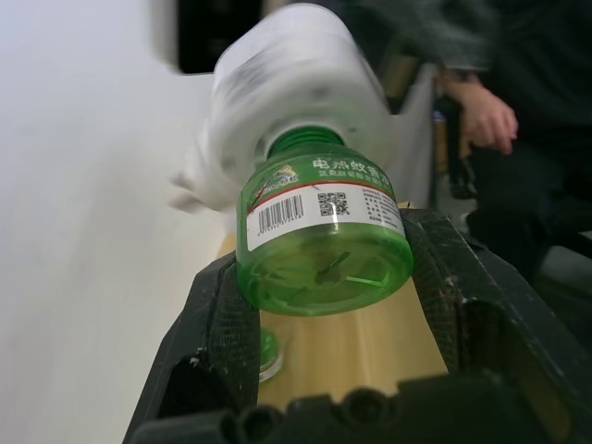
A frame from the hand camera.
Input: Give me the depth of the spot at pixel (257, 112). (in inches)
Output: Looks like 3.9 in.
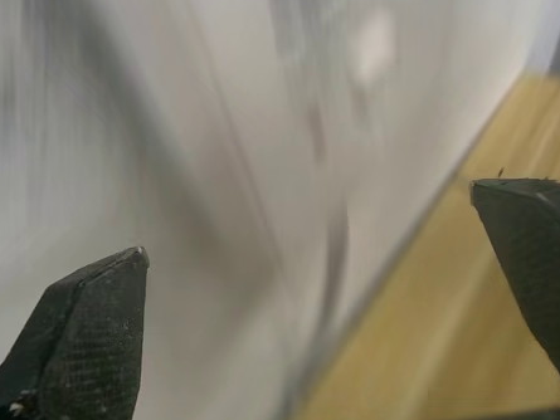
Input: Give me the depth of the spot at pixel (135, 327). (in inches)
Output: Looks like 3.8 in.
